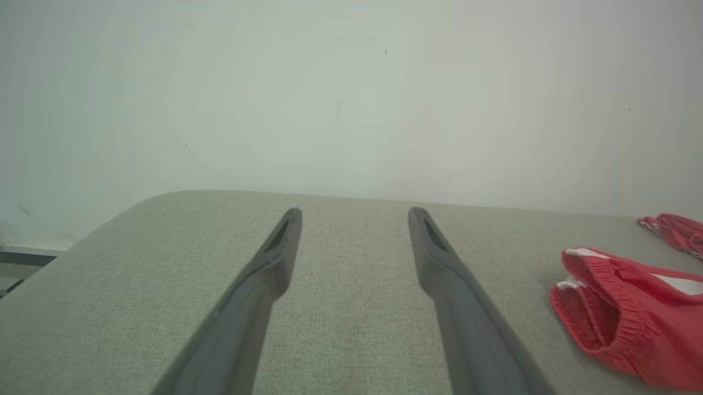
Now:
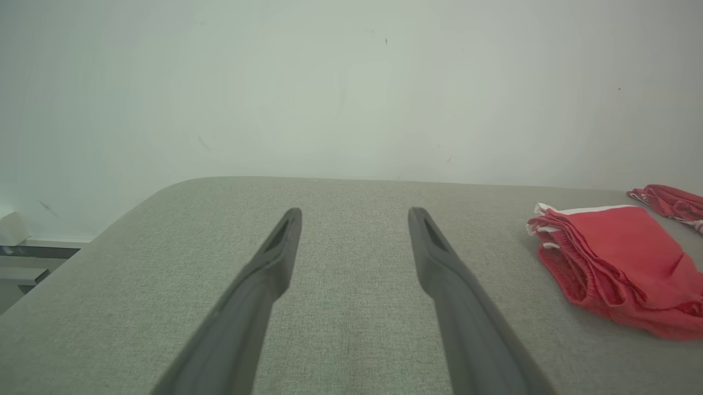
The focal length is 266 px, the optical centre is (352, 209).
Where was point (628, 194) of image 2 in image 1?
[638, 222]
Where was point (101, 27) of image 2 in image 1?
[83, 27]
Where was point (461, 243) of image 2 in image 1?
hidden
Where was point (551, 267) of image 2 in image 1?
[560, 312]
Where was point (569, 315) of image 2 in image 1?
[583, 374]
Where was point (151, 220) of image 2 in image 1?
[117, 239]
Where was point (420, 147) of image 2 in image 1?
[418, 162]
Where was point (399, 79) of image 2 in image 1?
[397, 91]
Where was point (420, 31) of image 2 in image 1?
[421, 41]
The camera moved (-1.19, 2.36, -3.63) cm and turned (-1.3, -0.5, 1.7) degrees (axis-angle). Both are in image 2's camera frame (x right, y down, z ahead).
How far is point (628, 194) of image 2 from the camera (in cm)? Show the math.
Match in image 1: (638, 222)
Lens distortion: too large to triangulate
Estimated depth ≈ 52.3 cm
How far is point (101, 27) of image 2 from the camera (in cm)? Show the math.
Match in image 1: (83, 27)
Lens distortion: too large to triangulate
Estimated depth ≈ 50.4 cm
